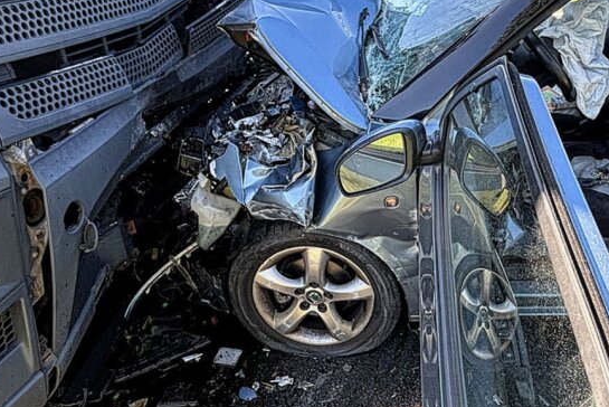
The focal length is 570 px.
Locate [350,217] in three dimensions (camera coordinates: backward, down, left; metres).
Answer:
(-1.98, 0.05, -0.17)

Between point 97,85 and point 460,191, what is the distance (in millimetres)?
1210

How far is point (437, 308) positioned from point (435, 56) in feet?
3.10

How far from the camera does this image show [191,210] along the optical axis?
2239 mm

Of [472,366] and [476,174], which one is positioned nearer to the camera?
[472,366]

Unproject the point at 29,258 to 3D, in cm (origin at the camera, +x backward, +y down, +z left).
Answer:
(-164, 14, 69)

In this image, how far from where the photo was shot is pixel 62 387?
7.72 feet

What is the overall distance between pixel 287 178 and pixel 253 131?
251 mm

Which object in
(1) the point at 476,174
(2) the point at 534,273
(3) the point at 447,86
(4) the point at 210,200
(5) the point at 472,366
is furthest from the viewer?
(4) the point at 210,200

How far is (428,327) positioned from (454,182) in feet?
1.31

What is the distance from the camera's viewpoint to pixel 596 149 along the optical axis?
8.24 ft

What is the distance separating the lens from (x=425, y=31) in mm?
2063

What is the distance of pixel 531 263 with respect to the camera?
3.25ft

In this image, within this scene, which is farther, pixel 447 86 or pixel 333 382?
pixel 333 382

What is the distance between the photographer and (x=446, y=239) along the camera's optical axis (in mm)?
1428

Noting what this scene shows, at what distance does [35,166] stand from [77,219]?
0.23 m

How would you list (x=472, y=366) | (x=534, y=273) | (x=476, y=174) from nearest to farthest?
(x=534, y=273)
(x=472, y=366)
(x=476, y=174)

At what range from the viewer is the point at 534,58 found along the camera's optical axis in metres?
2.40

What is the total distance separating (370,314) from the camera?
2225 mm

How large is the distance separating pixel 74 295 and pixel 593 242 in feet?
5.13

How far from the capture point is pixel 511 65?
4.79ft

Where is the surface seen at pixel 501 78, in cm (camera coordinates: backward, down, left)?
(-141, -33, -52)

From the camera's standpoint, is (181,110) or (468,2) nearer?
(468,2)
